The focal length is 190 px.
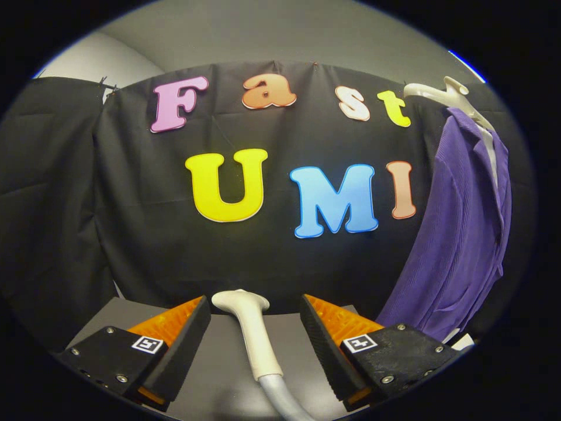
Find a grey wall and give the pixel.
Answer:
(284, 29)

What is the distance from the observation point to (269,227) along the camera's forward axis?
713 mm

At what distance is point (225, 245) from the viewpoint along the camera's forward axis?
685mm

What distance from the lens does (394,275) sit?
802 mm

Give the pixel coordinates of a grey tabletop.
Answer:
(220, 368)

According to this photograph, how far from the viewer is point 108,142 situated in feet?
1.661

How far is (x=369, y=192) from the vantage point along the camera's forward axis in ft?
2.444

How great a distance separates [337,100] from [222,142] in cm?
56.7

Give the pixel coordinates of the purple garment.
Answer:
[459, 234]

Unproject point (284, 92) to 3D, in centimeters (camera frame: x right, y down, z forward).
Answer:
(3.8, -58.4, 68.2)

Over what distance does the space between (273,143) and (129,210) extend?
63.9cm

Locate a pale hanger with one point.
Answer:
(443, 97)

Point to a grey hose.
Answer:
[284,400]

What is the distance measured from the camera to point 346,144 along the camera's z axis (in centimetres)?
72.9

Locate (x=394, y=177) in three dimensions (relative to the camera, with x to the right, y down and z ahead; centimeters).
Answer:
(52.5, -17.5, 75.6)

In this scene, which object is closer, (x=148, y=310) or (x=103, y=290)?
(x=148, y=310)

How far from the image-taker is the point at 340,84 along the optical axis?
0.713 metres

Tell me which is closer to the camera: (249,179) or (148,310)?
(148,310)

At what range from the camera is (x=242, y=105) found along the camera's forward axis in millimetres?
659

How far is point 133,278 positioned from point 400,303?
35.75 inches

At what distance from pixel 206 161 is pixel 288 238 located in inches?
18.02

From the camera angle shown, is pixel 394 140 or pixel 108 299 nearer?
pixel 108 299
